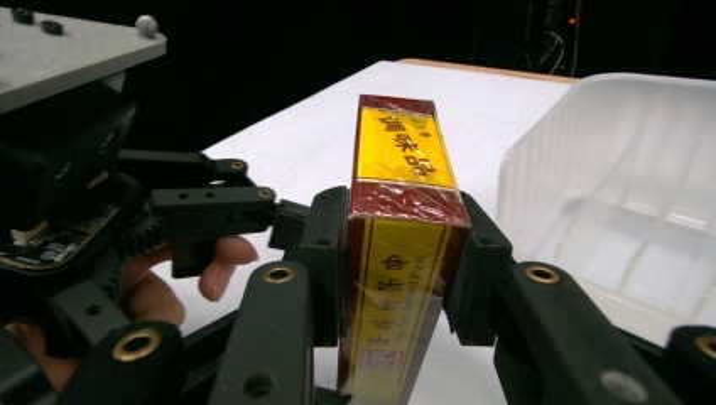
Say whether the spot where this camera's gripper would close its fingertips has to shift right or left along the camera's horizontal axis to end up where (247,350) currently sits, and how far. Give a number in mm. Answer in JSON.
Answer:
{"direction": "left", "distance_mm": 24}

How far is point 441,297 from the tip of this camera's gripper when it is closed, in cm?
3.2

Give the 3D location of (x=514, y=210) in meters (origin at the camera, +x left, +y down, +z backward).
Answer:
(-0.088, 0.005, -0.206)

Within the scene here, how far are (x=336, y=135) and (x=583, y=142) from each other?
0.26 m

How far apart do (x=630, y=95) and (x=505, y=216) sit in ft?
0.40

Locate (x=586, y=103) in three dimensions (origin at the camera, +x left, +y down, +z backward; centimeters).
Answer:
(-14.7, -6.3, -23.4)

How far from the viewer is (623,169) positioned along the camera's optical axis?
0.23 meters

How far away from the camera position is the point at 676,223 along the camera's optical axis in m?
0.24

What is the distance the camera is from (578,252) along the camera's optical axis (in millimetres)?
197

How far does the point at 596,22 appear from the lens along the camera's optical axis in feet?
5.24

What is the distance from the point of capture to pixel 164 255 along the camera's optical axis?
165 mm

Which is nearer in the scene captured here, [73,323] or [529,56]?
[73,323]

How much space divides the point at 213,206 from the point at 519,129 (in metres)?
0.33

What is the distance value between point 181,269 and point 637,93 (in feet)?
0.91

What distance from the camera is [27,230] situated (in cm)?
10.8

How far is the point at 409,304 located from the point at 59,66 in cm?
11.1

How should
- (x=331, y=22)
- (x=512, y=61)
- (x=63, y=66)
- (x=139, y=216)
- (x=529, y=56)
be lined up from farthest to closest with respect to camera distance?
(x=529, y=56), (x=512, y=61), (x=331, y=22), (x=139, y=216), (x=63, y=66)

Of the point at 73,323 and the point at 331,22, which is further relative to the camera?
the point at 331,22

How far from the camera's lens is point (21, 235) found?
0.11m

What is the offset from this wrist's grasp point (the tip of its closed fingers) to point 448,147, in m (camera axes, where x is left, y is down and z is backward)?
(-0.084, -0.062, -0.260)

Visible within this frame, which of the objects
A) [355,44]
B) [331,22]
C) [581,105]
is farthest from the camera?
[355,44]

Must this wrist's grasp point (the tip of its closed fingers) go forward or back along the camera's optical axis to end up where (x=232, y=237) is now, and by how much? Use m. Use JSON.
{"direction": "forward", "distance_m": 0.050}

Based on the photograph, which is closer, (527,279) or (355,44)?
(527,279)

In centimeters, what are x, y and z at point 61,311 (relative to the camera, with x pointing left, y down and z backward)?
(8.2, 3.1, -10.2)

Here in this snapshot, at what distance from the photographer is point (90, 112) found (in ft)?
0.38

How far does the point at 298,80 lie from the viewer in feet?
3.87
